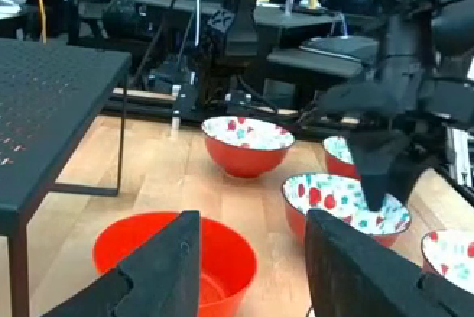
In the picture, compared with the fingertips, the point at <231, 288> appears lower.
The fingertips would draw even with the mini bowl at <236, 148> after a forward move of 42.2 centimeters.
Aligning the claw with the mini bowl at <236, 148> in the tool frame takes 2.7 centimeters to the right and 13.0 centimeters down.
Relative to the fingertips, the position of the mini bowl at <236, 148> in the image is higher.
